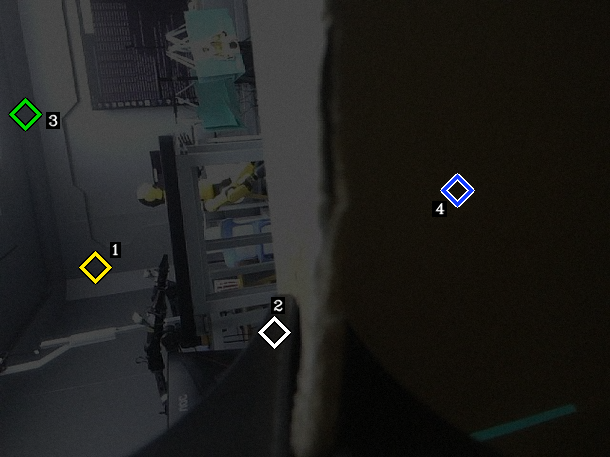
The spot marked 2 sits 0.09 m from the camera.
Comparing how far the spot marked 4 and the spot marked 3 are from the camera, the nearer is the spot marked 4.
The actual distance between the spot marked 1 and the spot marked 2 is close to 5.10 m.
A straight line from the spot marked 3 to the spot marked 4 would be 4.94 m long.
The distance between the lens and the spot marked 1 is 4.73 m.
